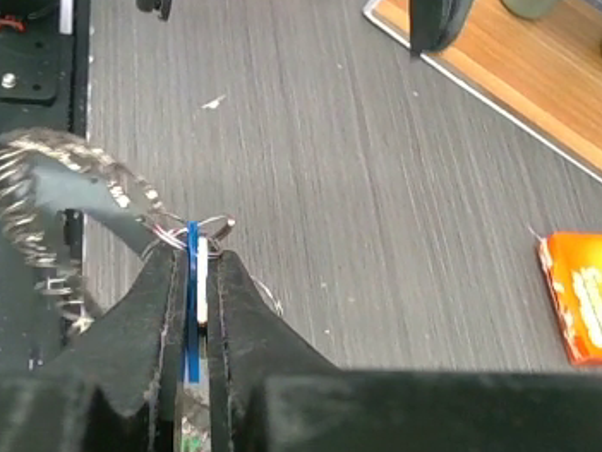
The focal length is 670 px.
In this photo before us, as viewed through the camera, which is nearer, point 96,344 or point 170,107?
point 96,344

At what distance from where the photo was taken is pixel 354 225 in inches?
20.95

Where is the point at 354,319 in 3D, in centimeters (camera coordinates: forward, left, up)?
(50.1, -3.7, -6.7)

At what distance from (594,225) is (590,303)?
0.093 meters

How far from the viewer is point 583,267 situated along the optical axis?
56.3cm

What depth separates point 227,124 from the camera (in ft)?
1.735

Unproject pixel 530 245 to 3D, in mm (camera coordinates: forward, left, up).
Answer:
(582, -186, -15)

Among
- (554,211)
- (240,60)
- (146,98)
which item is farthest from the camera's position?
(554,211)

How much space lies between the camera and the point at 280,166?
53.1cm

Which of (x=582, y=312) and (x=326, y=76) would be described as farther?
(x=326, y=76)

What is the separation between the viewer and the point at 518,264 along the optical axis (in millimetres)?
570

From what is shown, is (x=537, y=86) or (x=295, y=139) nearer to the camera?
(x=295, y=139)

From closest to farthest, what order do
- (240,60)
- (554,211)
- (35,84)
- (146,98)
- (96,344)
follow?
(96,344), (35,84), (146,98), (240,60), (554,211)

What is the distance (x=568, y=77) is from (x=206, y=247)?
0.612 metres

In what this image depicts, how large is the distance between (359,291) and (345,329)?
0.105 feet

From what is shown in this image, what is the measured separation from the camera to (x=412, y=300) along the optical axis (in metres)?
0.524

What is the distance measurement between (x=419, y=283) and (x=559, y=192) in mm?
175

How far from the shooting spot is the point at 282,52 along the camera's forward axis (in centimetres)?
57.6

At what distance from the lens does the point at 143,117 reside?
506 mm

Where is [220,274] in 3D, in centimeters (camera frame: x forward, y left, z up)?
(12.2, 1.5, -0.9)

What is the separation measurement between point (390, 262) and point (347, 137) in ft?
0.361

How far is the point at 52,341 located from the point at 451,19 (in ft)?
1.155

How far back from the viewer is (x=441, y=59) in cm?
62.2
